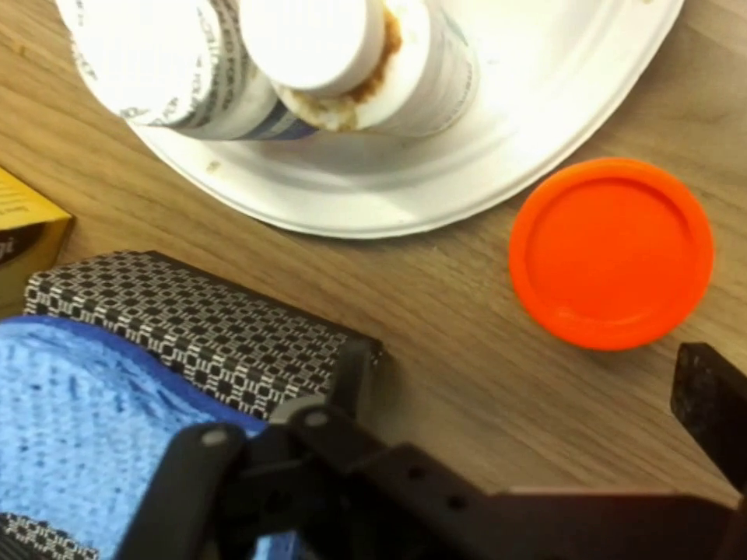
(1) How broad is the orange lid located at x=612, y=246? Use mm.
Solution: 51
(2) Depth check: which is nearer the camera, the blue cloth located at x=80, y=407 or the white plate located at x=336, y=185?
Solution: blue cloth
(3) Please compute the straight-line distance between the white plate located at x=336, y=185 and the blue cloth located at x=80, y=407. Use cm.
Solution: 11
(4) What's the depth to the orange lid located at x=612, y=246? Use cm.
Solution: 15
